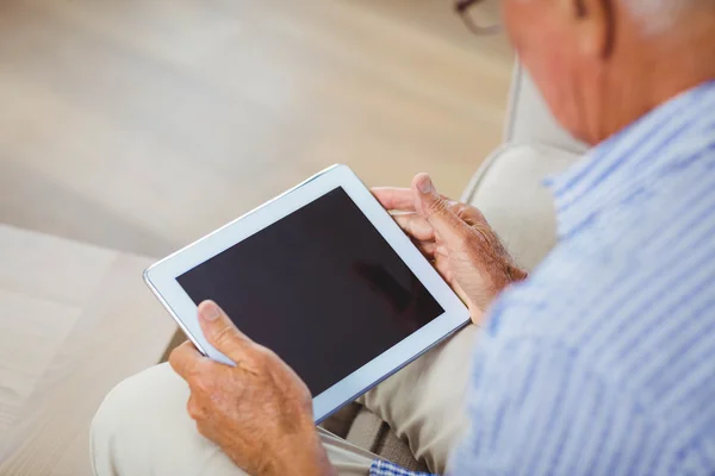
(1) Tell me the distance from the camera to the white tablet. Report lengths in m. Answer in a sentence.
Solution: In camera coordinates, the white tablet has a depth of 1.125 m.
